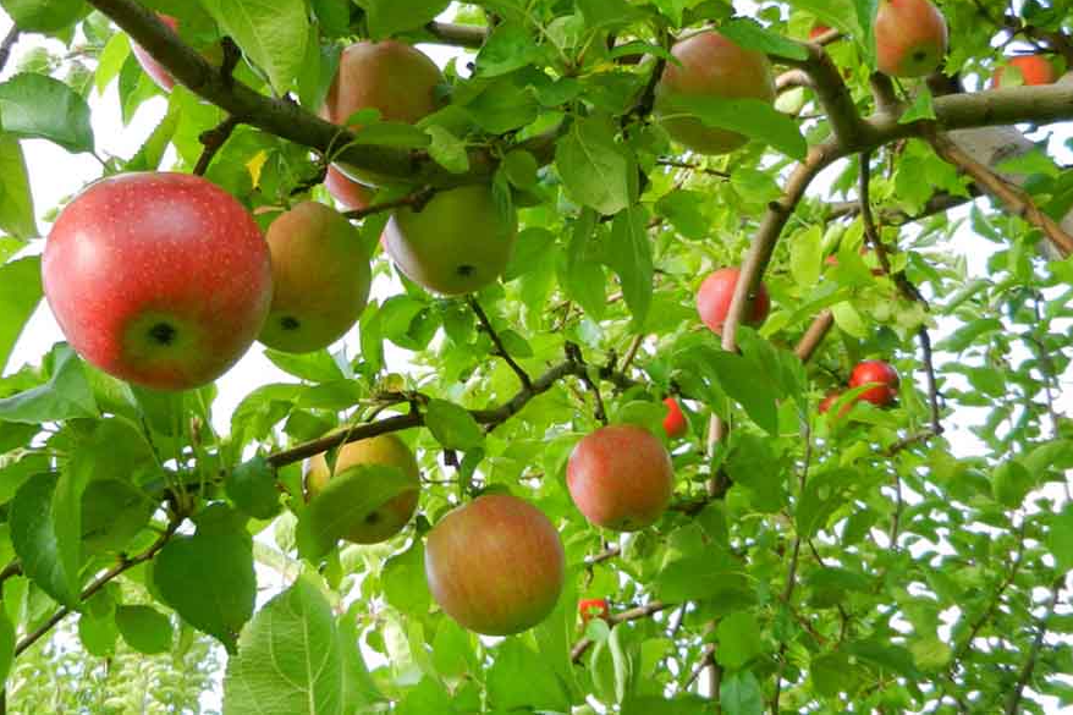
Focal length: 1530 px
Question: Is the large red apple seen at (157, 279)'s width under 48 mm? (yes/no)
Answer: No

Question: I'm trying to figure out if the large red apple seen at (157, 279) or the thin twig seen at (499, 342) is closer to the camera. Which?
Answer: large red apple

